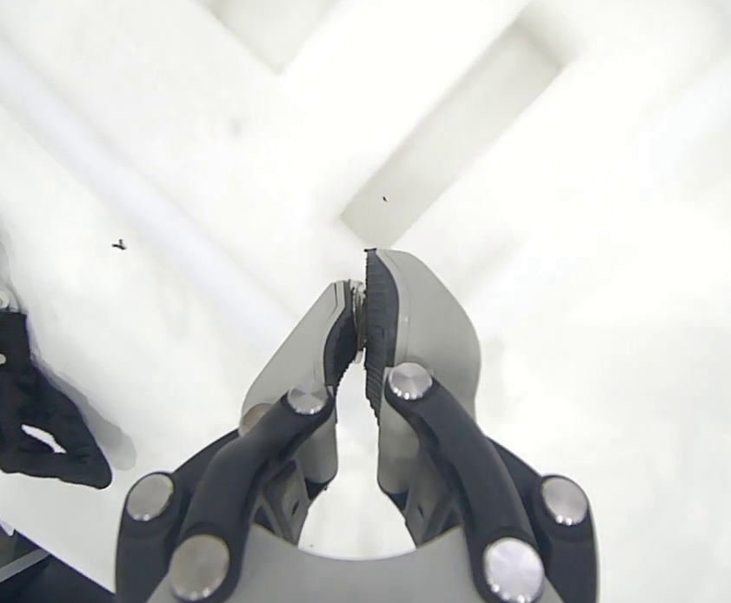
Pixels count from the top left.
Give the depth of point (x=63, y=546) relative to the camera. 28.6 cm
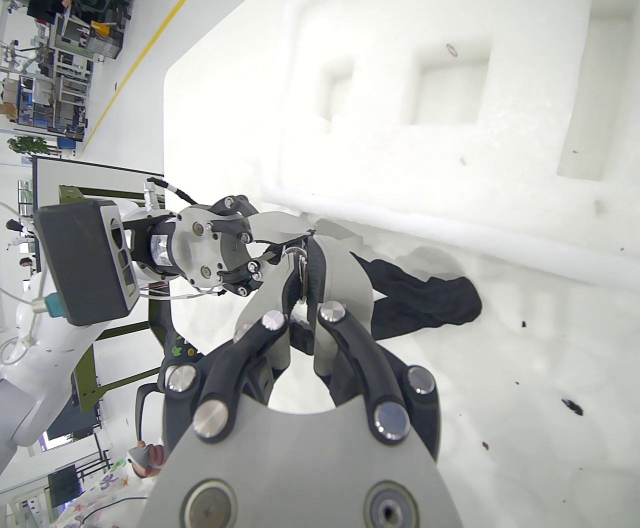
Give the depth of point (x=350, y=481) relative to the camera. 4.8 cm
